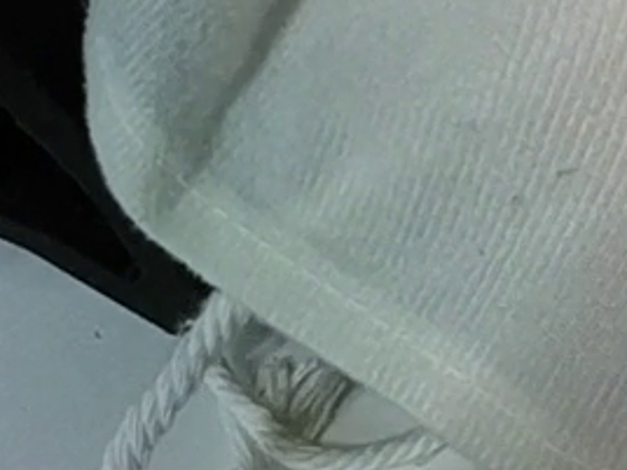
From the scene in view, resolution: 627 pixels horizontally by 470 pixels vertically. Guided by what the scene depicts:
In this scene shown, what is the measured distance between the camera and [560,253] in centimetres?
7.6

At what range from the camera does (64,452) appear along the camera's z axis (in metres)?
0.160

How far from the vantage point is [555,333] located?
7.9 centimetres

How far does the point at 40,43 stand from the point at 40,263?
0.097 m

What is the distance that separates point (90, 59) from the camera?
9.7 centimetres

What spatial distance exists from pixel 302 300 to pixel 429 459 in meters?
0.066

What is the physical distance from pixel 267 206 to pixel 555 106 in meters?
0.036

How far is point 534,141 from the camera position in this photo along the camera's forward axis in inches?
2.93

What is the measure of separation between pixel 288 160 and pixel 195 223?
17mm

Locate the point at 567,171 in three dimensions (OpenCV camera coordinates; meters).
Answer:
(0.024, -0.006, 0.074)

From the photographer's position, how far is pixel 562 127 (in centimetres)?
7.3

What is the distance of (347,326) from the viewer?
0.298 ft

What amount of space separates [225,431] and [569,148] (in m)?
0.104

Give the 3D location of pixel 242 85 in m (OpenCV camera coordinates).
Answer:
(-0.008, -0.017, 0.091)

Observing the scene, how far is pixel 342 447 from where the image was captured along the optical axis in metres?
0.143

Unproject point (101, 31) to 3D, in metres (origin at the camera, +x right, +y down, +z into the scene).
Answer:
(-0.025, -0.024, 0.092)

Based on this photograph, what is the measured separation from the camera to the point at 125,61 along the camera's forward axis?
9.1cm
